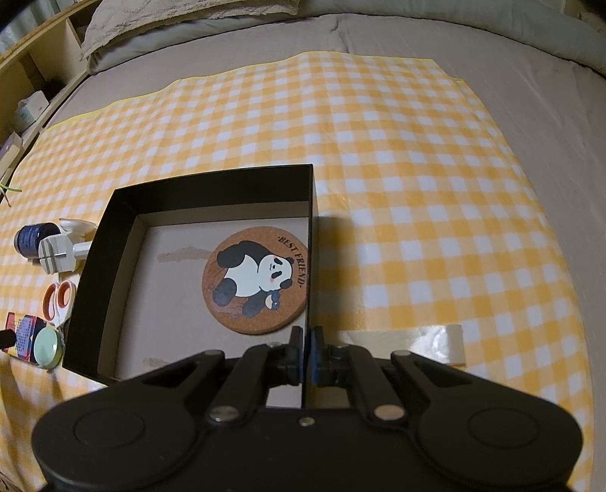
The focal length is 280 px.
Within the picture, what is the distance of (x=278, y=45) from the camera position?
0.477 m

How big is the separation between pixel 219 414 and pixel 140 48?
3.193 ft

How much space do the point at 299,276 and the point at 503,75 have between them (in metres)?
0.615

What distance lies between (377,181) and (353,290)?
122 mm

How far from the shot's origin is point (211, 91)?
405mm

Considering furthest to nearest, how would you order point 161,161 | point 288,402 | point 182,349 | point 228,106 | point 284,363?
1. point 228,106
2. point 161,161
3. point 182,349
4. point 288,402
5. point 284,363

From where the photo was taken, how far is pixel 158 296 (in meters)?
0.243

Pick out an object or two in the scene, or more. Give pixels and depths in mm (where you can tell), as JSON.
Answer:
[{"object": "black box", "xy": [308, 246]}, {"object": "panda coaster", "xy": [256, 282], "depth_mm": 230}]

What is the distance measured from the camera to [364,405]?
0.196ft

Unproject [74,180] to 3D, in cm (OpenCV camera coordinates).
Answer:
(-40.4, -14.2, 34.5)

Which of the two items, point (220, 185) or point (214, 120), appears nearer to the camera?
point (220, 185)

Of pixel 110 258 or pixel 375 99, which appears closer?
pixel 110 258

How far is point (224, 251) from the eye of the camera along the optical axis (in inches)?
9.71

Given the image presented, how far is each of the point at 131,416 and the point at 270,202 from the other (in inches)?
8.54

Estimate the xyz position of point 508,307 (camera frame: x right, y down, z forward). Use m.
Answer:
(0.181, 0.040, 0.208)

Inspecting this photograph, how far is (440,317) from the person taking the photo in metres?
0.213

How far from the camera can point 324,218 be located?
0.265 metres

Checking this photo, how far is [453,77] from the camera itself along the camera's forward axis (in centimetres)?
38.3
